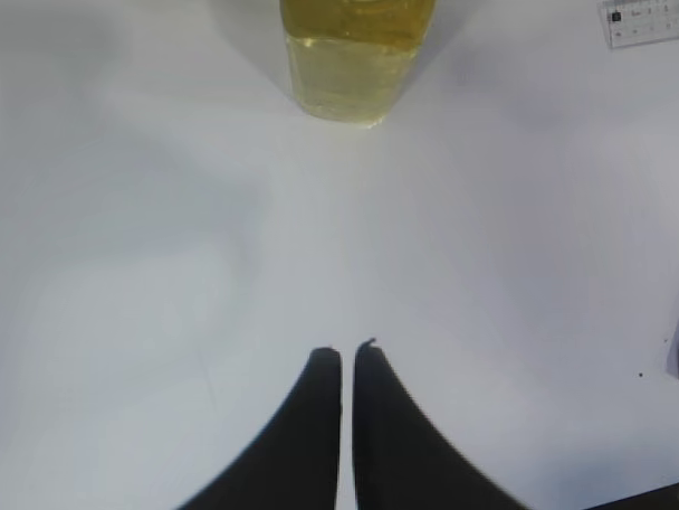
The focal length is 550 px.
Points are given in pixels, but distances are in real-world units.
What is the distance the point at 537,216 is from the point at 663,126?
0.312ft

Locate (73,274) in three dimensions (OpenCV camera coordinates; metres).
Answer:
(-0.157, 0.011, 0.326)

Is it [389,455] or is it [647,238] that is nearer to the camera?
[389,455]

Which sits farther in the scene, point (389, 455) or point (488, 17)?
point (488, 17)

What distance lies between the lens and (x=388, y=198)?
0.33 m

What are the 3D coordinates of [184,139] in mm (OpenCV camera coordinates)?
(-92, -69, 327)

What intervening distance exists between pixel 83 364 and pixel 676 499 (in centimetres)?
36.7

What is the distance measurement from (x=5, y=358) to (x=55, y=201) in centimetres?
9.6

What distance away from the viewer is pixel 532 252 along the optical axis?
33.5 centimetres

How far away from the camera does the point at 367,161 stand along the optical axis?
331 mm

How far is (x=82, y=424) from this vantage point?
0.33m

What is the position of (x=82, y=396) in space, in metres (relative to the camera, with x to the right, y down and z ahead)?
(-0.151, 0.083, 0.327)

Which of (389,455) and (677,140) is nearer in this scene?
(389,455)

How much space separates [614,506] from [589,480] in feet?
0.07

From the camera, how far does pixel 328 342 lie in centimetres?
33.2

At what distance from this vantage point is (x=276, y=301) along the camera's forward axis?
330mm

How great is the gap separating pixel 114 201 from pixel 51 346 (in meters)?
0.09

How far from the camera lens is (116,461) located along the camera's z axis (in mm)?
329

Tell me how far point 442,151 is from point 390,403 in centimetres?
26.1

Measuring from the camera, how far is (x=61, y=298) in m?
0.33

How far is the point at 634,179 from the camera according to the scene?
1.107 ft
